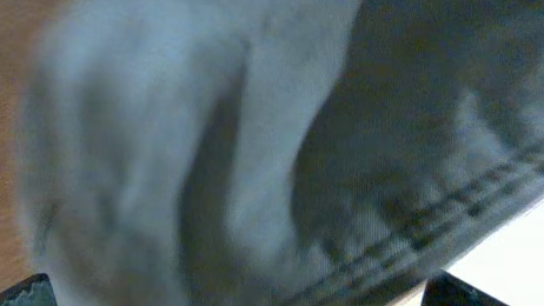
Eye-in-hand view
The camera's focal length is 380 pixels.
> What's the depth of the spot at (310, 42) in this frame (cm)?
It's roughly 22.8 centimetres from the lens.
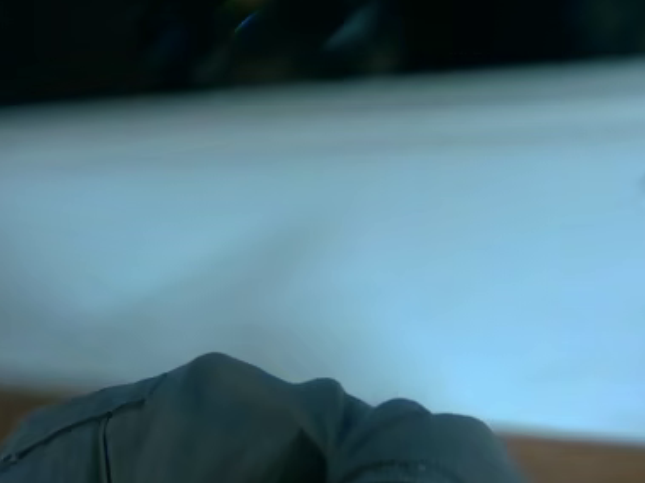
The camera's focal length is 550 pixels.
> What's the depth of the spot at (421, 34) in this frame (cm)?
It's roughly 42.4 centimetres from the lens.
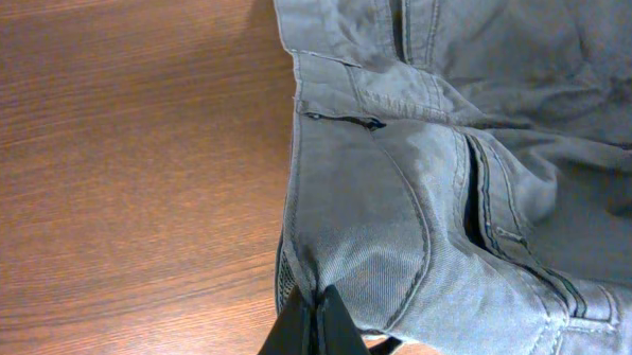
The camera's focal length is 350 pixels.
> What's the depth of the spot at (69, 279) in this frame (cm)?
It's roughly 29.4 centimetres from the lens.
